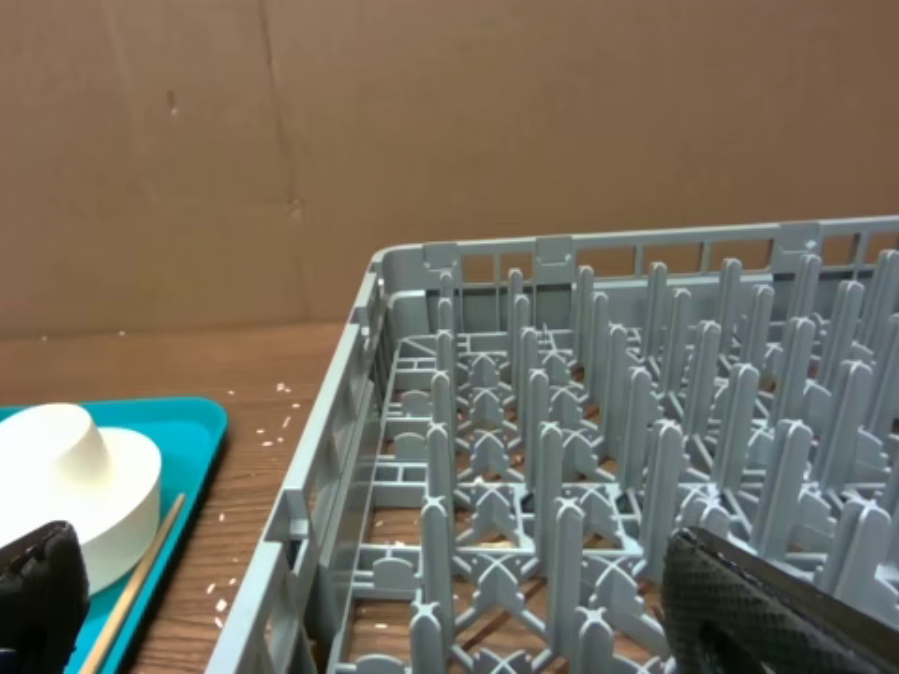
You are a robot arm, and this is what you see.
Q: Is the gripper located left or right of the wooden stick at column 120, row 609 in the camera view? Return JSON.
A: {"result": "right"}
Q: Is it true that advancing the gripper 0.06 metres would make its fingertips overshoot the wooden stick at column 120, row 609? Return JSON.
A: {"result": false}
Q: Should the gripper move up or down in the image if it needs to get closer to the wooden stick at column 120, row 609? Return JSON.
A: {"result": "down"}
